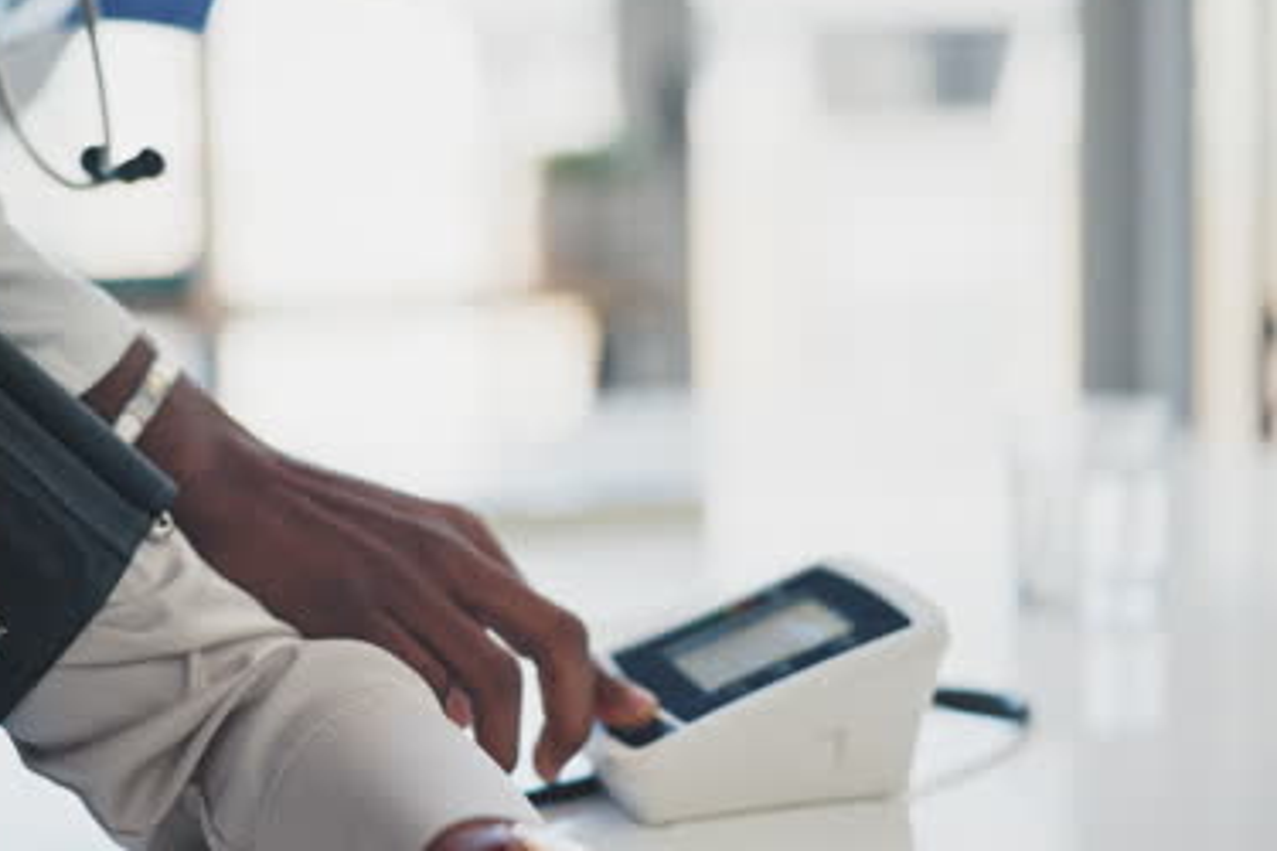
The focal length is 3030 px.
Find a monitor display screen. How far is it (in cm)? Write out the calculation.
Location: (754, 645)
Opposite edges: (675, 665), (849, 621)
Apparent span = √((849 − 675)² + (665 − 621)²) = 179 px
Real span ≈ 5.7 cm
Distance from the camera = focal length × real span / apparent span = 3030 × 5.7 / 179 = 96.5 cm
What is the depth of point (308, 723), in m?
0.814
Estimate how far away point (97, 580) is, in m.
0.806
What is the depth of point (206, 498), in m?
0.899
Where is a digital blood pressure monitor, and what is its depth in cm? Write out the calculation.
Location: (781, 699)
Opposite edges: (601, 777), (944, 628)
Apparent span = √((944 − 601)² + (777 − 628)²) = 374 px
Real span ≈ 11.4 cm
Distance from the camera = focal length × real span / apparent span = 3030 × 11.4 / 374 = 92.4 cm
